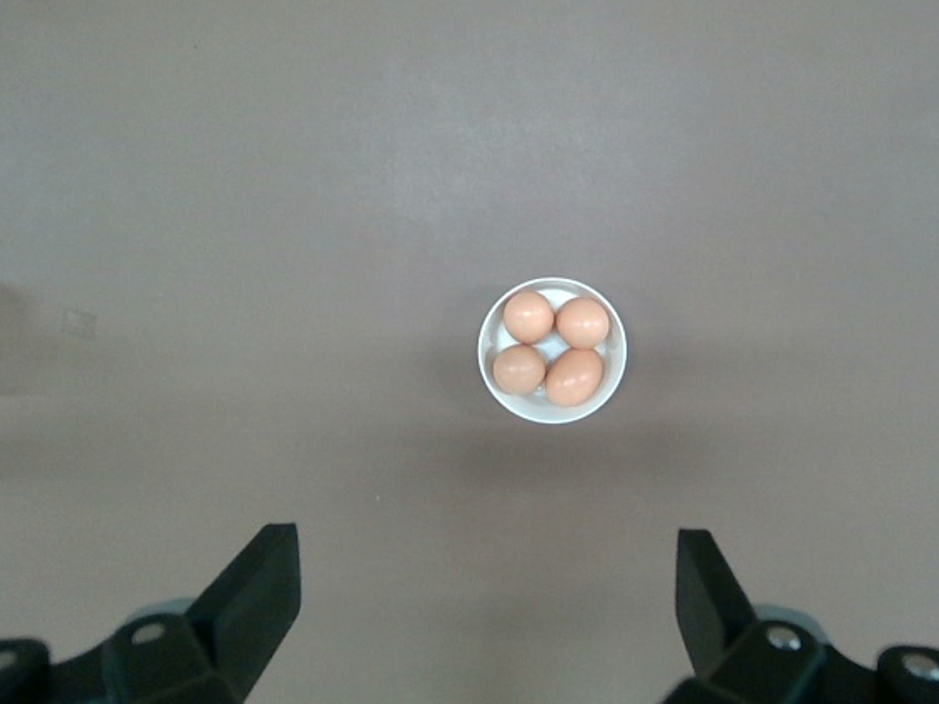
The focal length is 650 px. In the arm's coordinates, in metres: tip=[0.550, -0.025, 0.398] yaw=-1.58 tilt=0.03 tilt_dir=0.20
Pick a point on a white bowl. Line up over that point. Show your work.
White bowl: at (494, 341)
Spot straight below the gripper: (521, 344)
Offset right in the picture ~ -0.022 m
Offset up in the picture ~ 0.000 m
Picture right, in the arm's axes = (cos(yaw), sin(yaw)) = (cos(-1.58), sin(-1.58)) = (-0.009, -1.000)
Picture up, in the arm's axes = (-sin(yaw), cos(yaw)) = (1.000, -0.009)
Move = offset right * picture right + offset up * picture up = -0.022 * (-0.009, -1.000) + 0.000 * (1.000, -0.009) = (0.000, 0.022) m
Target = tip + move = (0.550, -0.025) + (0.000, 0.022) = (0.550, -0.003) m
Length of the move = sqrt(0.000**2 + 0.022**2) = 0.022 m
Lined up before the move (within 0.02 m)? 0.022 >= 0.02, so no
